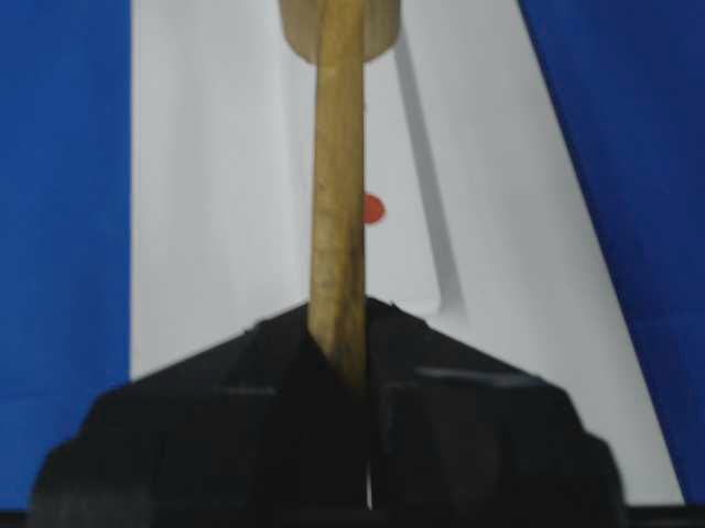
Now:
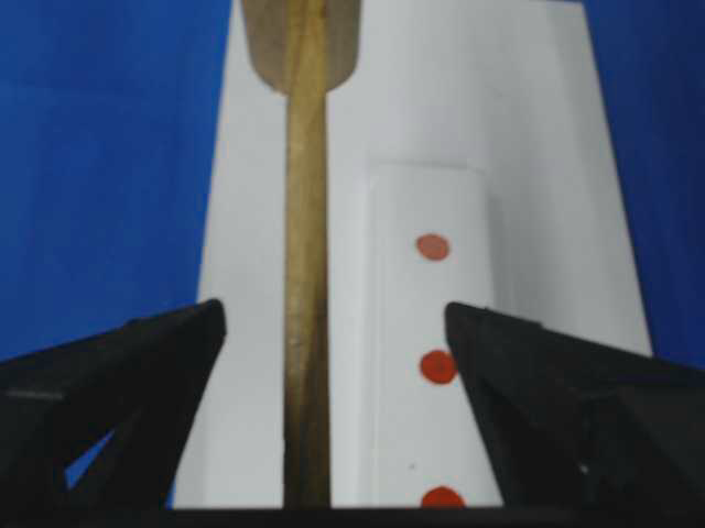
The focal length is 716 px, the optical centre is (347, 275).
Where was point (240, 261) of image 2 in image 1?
[162, 73]
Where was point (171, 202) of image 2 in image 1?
[94, 37]
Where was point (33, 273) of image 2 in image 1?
out of view
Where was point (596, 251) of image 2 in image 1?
[482, 25]
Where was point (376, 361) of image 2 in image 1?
[286, 121]
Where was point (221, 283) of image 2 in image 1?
[147, 92]
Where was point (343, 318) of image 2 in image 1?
[258, 104]
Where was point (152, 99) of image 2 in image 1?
out of view
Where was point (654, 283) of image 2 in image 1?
[537, 43]
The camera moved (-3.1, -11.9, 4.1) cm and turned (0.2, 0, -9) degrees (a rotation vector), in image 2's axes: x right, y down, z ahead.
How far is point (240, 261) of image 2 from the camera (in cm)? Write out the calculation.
In image 1: (162, 73)
Lens distortion: small
With the camera's turn undone = (162, 73) rotated by (-0.2, 0, 9) degrees = (196, 49)
Shift in y = 49 − 261 = -212 px
Pixels from centre = 49 − 275 = -226 px
Depth = (focal length × move down − pixels from centre × move ahead) / shift = (716 × (-11.9) − (-226) × 4.1) / (-212) = (-8520.4 − (-926.6)) / (-212) = -7593.8 / (-212) = 35.8 cm
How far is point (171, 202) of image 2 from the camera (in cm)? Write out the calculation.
In image 1: (94, 37)
Lens distortion: small
With the camera's turn undone = (94, 37) rotated by (-0.2, 0, 9) degrees = (134, 3)
Shift in y = 3 − 202 = -199 px
Pixels from centre = 3 − 275 = -272 px
Depth = (focal length × move down − pixels from centre × move ahead) / shift = (716 × (-11.9) − (-272) × 4.1) / (-199) = (-8520.4 − (-1115.2)) / (-199) = -7405.2 / (-199) = 37.2 cm
